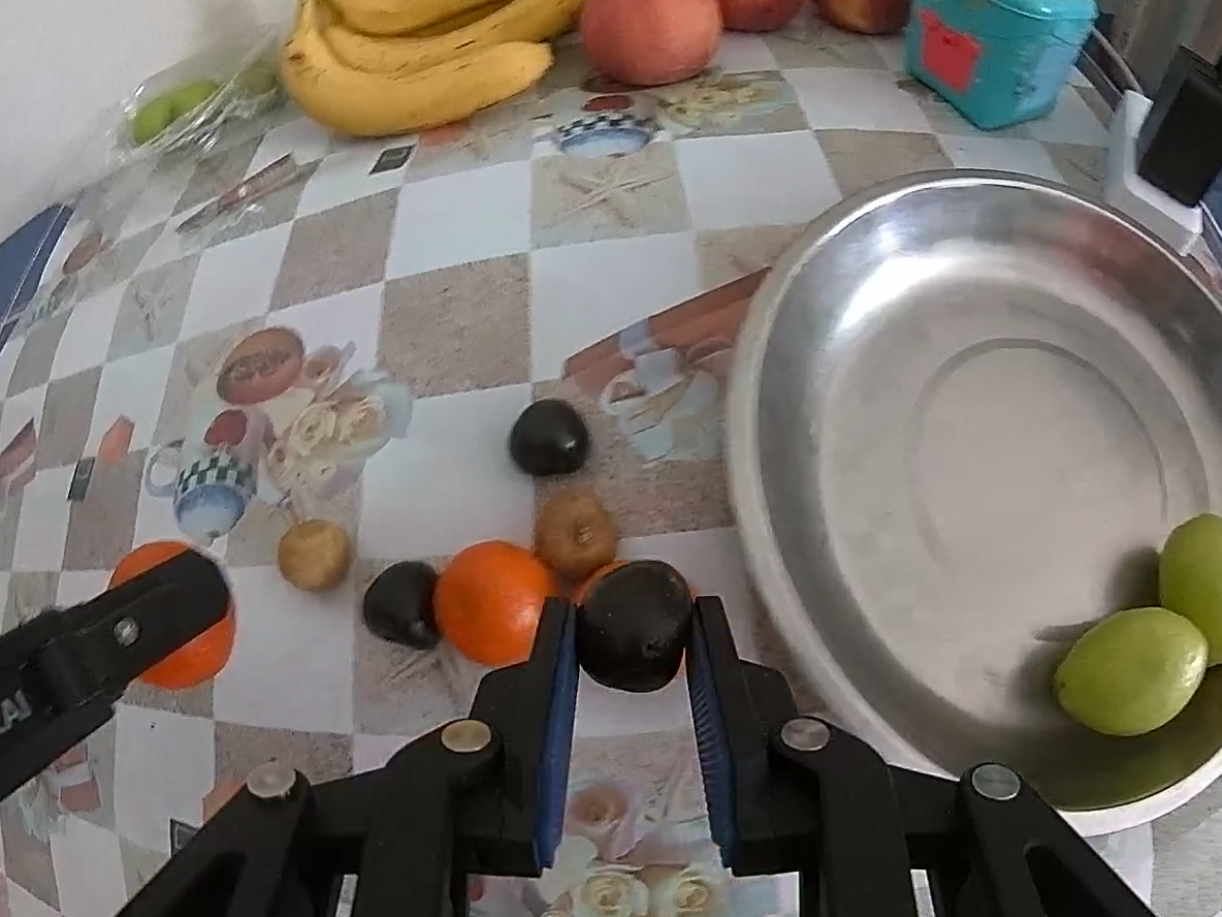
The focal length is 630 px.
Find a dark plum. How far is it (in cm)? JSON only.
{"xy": [634, 623], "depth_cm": 11.2}
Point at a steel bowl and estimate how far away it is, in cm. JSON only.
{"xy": [1021, 323], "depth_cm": 21.2}
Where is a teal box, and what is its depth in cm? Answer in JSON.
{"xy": [995, 29], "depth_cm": 20.5}
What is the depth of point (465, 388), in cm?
23.1
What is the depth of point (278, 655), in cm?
19.8
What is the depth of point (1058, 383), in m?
0.20
